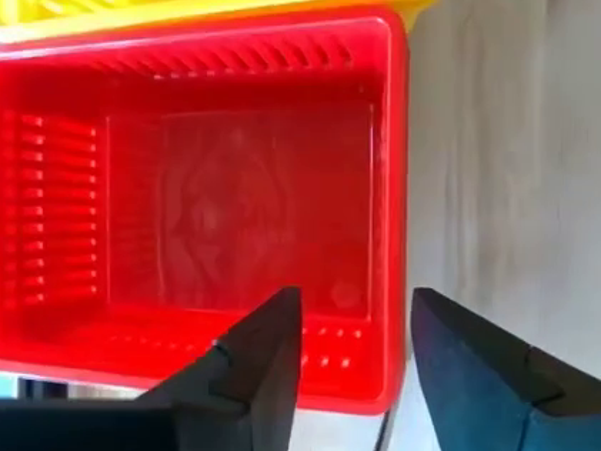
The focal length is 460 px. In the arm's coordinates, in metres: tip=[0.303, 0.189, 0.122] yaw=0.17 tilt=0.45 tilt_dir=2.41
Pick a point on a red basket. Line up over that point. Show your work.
Red basket: pixel (184, 151)
Spot straight below the gripper: (386, 294)
Gap right in the picture ≈ -0.115 m
Gap up in the picture ≈ 0.059 m
Picture right, in the arm's axes = (cos(yaw), sin(yaw)) = (cos(0.17), sin(0.17)) = (0.986, 0.169)
Picture up, in the arm's axes = (-sin(yaw), cos(yaw)) = (-0.169, 0.986)
Move = gap right × picture right + gap up × picture up = -0.115 × (0.986, 0.169) + 0.059 × (-0.169, 0.986) = (-0.123, 0.039) m
Goal = tip + move = (0.303, 0.189) + (-0.123, 0.039) = (0.180, 0.228) m
Length of the move = √((-0.123)² + 0.039²) = 0.129 m
Already lined up (within 0.02 m)? 0.129 ≥ 0.02, so no
